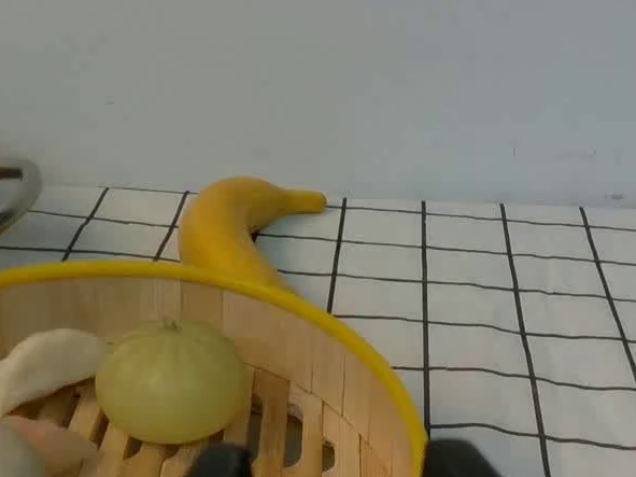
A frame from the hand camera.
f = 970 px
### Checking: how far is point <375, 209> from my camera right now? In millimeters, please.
581 millimeters.

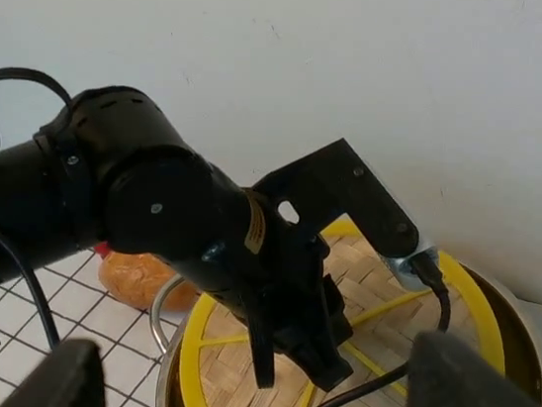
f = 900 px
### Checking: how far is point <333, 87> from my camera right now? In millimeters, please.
711 millimeters.

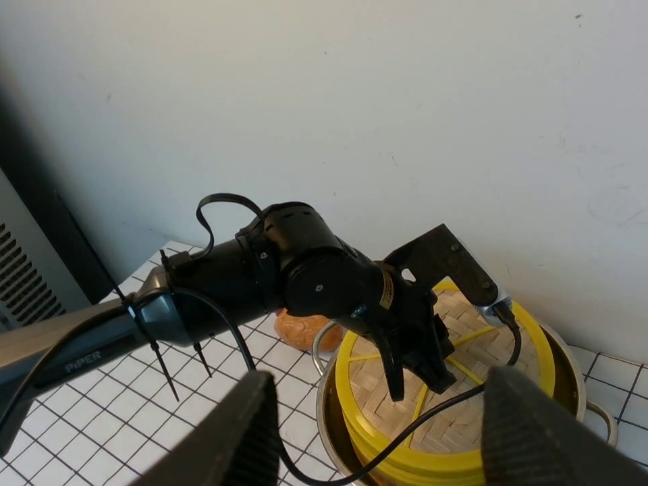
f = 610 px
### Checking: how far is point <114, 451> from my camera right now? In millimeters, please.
778 millimeters.

